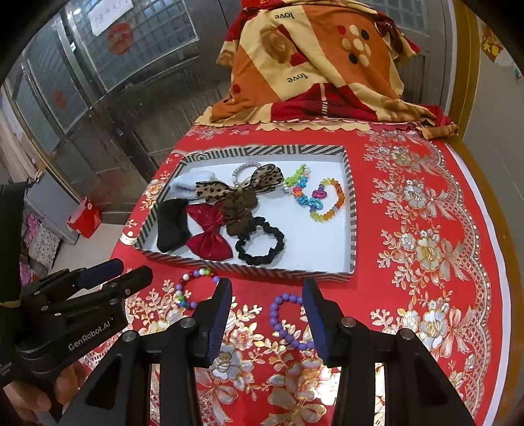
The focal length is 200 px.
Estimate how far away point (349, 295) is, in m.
0.219
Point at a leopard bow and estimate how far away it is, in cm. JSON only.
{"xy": [266, 176], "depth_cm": 30.7}
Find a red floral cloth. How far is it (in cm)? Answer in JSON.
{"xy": [426, 274], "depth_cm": 20.2}
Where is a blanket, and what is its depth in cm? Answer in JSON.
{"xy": [291, 70], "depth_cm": 43.2}
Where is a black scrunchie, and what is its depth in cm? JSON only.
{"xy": [259, 221], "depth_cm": 27.2}
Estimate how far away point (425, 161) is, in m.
0.302
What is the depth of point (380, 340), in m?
0.068
